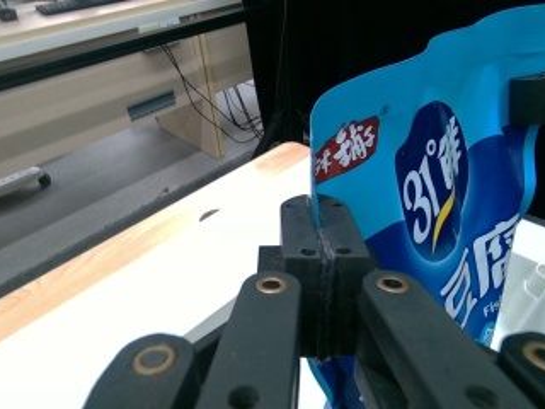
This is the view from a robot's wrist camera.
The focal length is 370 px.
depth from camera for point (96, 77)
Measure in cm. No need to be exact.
~131 centimetres.
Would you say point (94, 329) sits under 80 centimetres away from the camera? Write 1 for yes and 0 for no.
1
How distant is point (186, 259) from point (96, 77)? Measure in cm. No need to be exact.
~112 centimetres.
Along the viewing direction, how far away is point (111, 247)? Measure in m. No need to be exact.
~0.52 metres.
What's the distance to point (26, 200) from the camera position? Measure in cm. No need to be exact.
~168 centimetres.
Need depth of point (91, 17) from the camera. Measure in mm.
~1212 millimetres.
